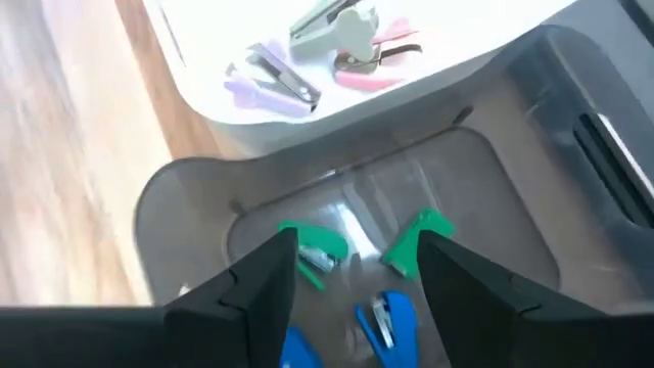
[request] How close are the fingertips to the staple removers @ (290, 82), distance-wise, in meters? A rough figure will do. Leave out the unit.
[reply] 0.12
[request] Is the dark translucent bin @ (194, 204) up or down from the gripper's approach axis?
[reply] down
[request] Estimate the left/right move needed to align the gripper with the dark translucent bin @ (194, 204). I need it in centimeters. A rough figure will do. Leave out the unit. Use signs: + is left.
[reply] 9
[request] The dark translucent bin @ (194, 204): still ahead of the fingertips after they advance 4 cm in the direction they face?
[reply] yes
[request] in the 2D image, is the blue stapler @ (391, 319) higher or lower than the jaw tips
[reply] lower
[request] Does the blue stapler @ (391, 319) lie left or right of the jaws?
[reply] right
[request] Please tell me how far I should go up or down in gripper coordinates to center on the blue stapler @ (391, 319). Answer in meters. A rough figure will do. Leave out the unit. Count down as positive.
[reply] 0.06
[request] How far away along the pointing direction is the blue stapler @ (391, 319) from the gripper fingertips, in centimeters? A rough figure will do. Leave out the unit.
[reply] 4
